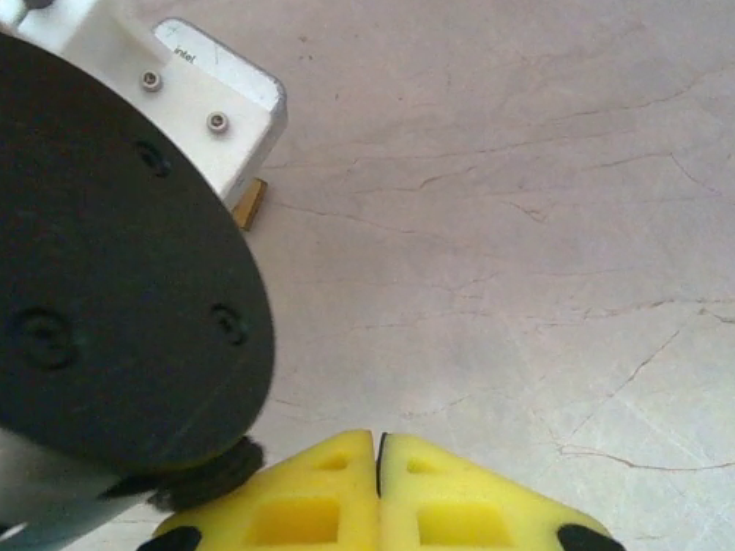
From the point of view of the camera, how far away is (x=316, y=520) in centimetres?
7.3

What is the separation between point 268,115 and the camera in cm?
15.0

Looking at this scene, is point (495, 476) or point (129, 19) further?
point (129, 19)

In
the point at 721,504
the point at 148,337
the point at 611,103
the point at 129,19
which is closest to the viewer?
the point at 148,337

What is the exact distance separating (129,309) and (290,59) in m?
0.26

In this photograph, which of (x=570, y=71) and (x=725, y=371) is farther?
(x=570, y=71)

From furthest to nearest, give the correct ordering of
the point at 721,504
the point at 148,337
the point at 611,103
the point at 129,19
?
the point at 611,103 → the point at 721,504 → the point at 129,19 → the point at 148,337

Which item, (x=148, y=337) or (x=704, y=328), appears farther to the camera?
(x=704, y=328)

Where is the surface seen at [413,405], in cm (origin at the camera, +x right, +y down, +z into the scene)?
(2.0, 5.7, 25.8)

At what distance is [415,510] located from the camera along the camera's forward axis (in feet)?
0.23

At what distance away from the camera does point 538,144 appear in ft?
0.87

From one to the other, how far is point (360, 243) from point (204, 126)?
0.13 metres

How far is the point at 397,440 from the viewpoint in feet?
0.29

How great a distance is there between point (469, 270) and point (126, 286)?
21.1 centimetres

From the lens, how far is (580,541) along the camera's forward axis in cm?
6.2

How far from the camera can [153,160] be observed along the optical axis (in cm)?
8.1

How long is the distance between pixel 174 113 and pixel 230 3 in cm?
19.4

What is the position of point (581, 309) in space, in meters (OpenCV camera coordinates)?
(0.094, 0.015, 0.251)

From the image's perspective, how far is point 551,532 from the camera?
0.207 feet

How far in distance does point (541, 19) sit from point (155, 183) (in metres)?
0.25

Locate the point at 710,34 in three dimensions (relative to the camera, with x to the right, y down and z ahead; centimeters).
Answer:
(15.9, -11.2, 25.9)

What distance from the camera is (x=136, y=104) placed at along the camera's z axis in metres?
0.14

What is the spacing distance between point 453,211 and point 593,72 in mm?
94
